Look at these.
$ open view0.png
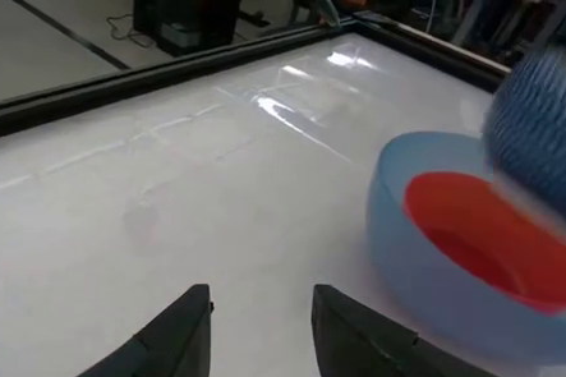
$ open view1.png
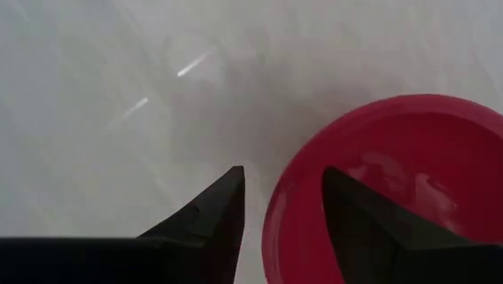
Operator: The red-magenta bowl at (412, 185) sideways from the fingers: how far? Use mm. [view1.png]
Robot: Right by 58 mm.
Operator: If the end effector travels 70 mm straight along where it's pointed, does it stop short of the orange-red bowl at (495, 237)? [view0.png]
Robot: Yes.
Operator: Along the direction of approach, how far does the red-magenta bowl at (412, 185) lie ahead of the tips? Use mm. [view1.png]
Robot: Roughly 14 mm.
